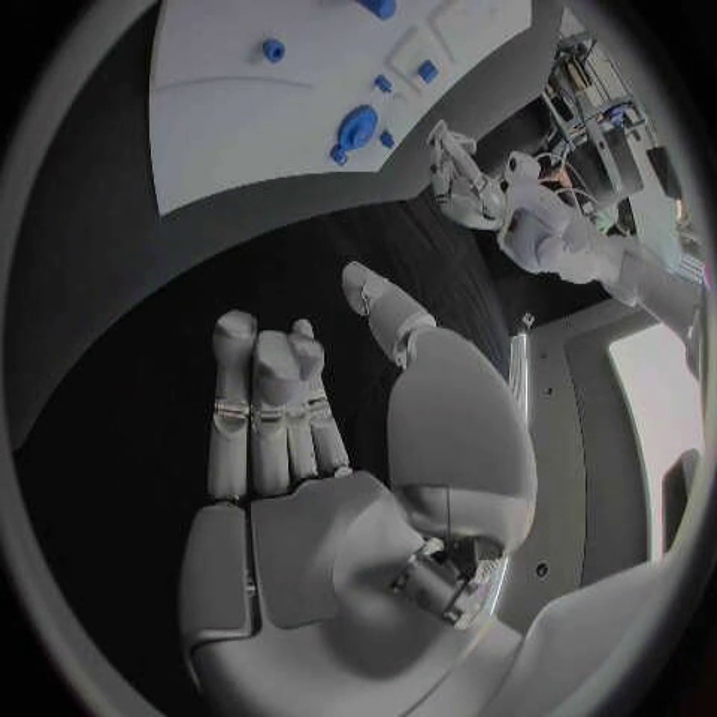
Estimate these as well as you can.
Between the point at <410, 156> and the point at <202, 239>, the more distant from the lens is the point at <410, 156>.
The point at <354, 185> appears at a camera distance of 14.6 inches.
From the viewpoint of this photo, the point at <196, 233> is 7.3 inches away.
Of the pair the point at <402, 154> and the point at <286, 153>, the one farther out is the point at <402, 154>.
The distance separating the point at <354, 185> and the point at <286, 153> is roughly 9.1 inches.
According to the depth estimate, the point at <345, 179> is 13.0 inches from the camera.
